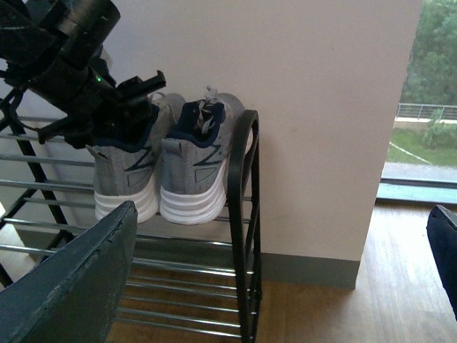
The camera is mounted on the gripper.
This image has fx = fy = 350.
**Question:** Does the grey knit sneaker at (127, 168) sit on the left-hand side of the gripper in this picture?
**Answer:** Yes.

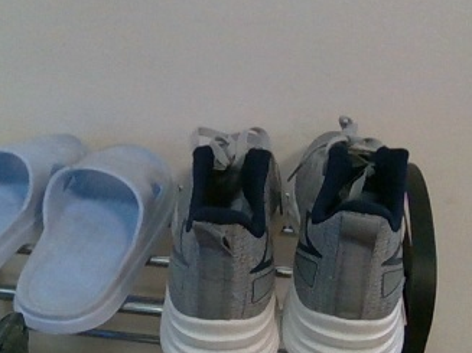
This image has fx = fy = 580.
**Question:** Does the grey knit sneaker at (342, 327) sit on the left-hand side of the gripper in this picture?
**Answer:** No.

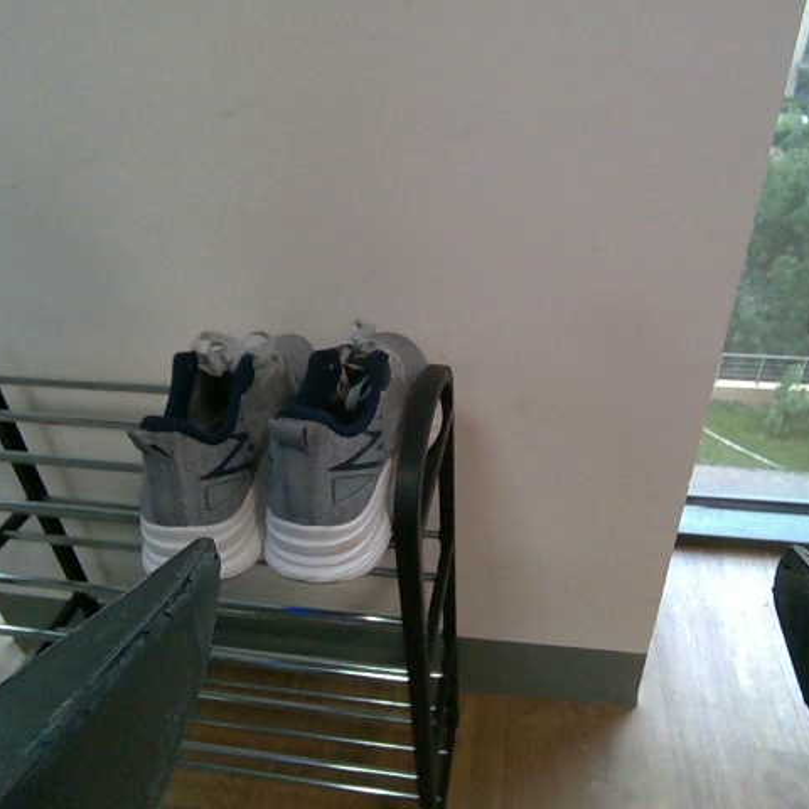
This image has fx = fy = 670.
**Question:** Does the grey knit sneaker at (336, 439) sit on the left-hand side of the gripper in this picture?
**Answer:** Yes.

